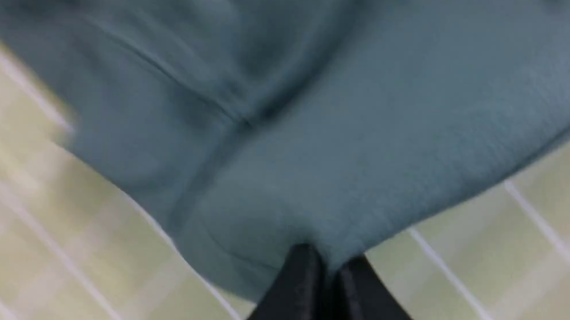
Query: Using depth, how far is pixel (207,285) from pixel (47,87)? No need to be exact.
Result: Best guess: 5 inches.
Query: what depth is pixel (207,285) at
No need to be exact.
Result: It's roughly 10 inches from the lens.
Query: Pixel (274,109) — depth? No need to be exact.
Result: It's roughly 9 inches from the lens.
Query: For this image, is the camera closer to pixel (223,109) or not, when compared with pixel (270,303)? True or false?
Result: false
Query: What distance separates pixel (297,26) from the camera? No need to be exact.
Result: Estimated at 9 inches.
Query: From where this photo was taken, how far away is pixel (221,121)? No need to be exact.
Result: I'd estimate 10 inches.
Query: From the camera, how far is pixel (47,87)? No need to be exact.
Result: It's roughly 10 inches from the lens.
